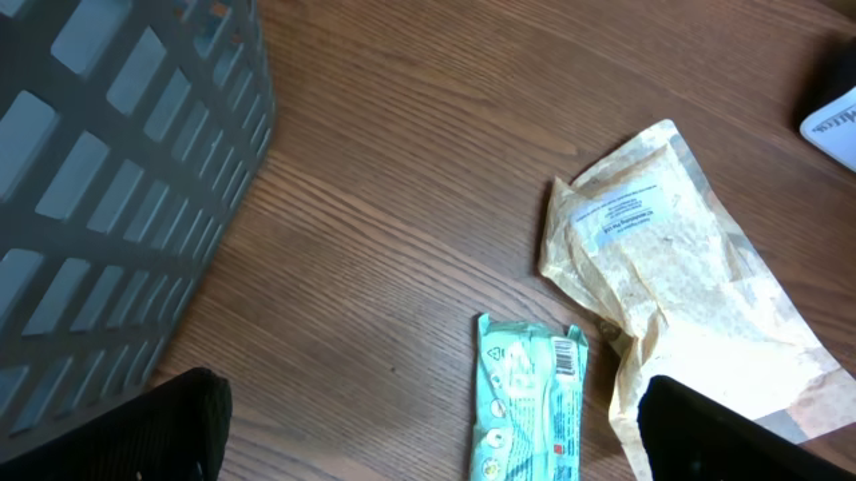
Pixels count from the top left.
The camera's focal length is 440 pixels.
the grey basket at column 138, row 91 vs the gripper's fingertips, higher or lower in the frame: higher
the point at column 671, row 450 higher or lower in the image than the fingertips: lower
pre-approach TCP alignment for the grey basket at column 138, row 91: 4 inches left; 2 inches up
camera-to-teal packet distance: 12 inches
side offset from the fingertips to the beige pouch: 6 inches right
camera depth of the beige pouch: 11 inches
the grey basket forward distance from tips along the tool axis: 3 inches
